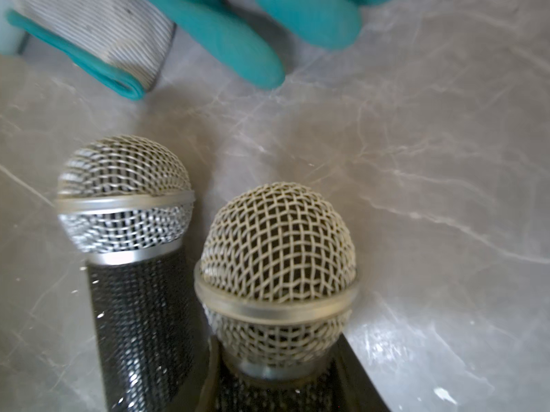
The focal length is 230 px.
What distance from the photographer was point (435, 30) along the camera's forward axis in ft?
0.328

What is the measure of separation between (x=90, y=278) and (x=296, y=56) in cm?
13.0

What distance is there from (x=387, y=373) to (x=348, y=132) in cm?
11.1

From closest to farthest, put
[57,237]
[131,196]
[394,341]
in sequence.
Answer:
[131,196] < [394,341] < [57,237]

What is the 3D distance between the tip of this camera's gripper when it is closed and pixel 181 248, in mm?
57

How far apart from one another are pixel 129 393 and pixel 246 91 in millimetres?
137

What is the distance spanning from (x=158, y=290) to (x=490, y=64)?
6.51 inches

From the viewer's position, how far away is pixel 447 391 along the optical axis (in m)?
0.108

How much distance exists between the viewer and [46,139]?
14.5cm

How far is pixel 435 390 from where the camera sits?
0.358 feet

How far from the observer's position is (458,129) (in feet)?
0.330

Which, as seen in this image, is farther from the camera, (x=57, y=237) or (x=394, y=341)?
(x=57, y=237)

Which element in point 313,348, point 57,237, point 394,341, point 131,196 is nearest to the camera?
point 313,348

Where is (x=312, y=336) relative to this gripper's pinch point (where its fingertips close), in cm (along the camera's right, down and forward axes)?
(1.0, -2.0, -3.6)

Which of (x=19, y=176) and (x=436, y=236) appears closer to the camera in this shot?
(x=436, y=236)

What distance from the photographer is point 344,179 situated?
0.111 meters

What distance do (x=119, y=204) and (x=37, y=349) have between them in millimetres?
159

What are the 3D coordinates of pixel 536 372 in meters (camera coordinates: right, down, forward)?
(0.113, 0.068, 0.101)

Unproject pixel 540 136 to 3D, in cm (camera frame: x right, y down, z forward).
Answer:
(10.8, -2.6, 9.5)

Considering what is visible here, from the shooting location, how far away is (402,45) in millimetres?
103

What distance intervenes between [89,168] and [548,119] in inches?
7.19

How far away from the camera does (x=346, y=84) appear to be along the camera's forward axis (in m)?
0.108

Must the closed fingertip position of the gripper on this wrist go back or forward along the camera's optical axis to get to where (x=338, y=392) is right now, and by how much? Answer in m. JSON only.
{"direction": "back", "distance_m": 0.035}

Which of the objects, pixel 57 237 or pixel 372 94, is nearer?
pixel 372 94

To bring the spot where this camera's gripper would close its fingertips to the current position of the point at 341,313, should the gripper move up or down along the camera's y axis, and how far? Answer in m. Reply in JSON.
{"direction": "up", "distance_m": 0.024}

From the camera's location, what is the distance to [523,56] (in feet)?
0.310

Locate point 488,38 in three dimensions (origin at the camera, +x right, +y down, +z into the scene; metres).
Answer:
(0.088, -0.064, 0.097)
